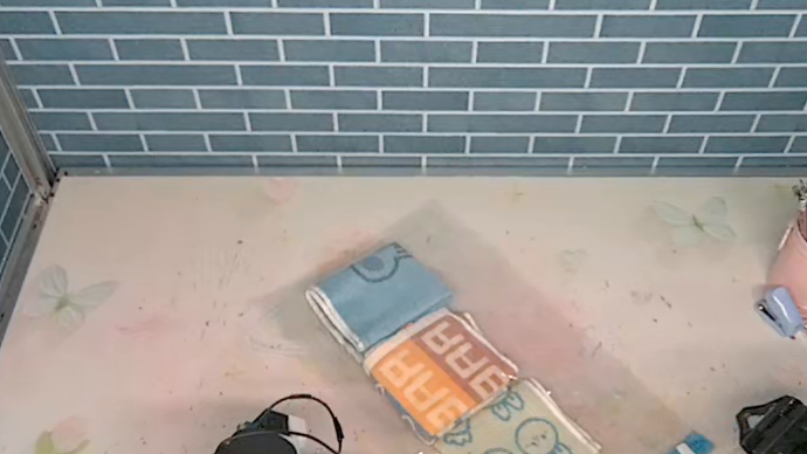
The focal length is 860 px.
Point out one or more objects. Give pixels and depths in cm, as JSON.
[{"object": "clear vacuum bag blue zipper", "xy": [533, 440], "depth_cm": 94.7}, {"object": "orange white folded towel", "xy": [436, 377], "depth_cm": 97.6}, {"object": "small blue white eraser", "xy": [778, 307], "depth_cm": 105.2}]
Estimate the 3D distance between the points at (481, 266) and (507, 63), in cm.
26.8
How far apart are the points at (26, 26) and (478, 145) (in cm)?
61.5
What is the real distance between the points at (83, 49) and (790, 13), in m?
0.894
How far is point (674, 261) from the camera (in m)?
1.146
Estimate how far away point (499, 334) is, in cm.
106.0
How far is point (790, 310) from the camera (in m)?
1.051
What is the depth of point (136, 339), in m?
1.058
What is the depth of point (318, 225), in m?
1.179
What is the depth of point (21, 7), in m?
1.056
